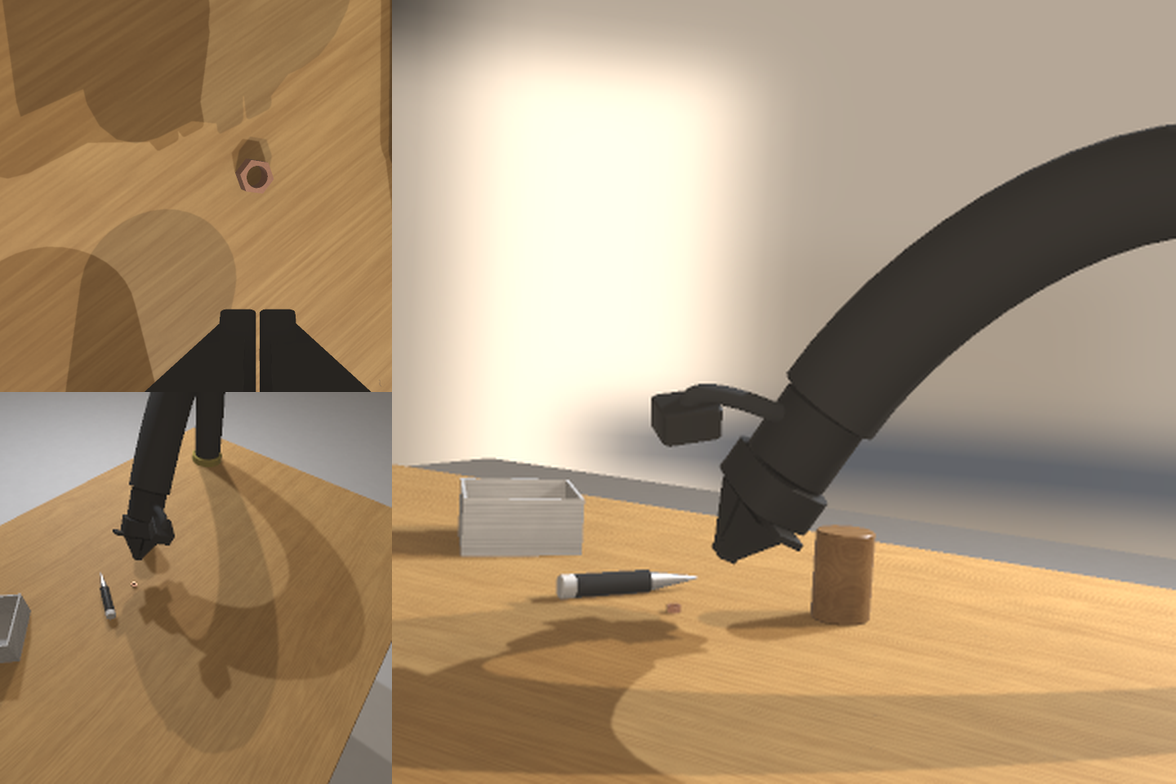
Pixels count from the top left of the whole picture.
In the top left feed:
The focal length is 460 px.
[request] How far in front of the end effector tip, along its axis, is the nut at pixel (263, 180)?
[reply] 0.052 m
